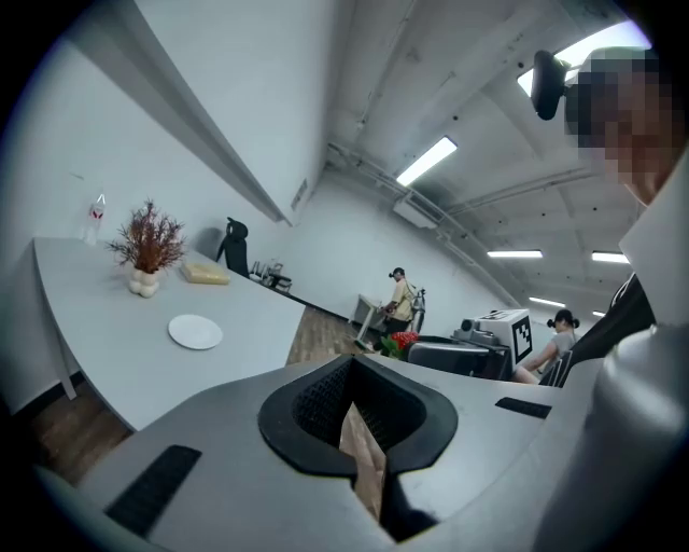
**How far is the surface at (340, 188) away from the surface at (216, 160)?**
approximately 3.00 m

**how far away is the surface at (216, 160) from the camera in this shot**
approximately 0.81 m

**If you measured straight from the surface at (398, 162) to the surface at (211, 313) with a ruler, what would you get?**
approximately 3.36 m

**What's the camera's distance to the surface at (324, 304)?**
approximately 3.67 m

**For this image, determine the depth of the surface at (211, 313).**
approximately 0.46 m

**What depth would a depth sensor at the camera report for the surface at (295, 193)?**
approximately 2.42 m

**Of the surface at (398, 162) and the surface at (340, 188), which one is farther from the camera?**
the surface at (340, 188)

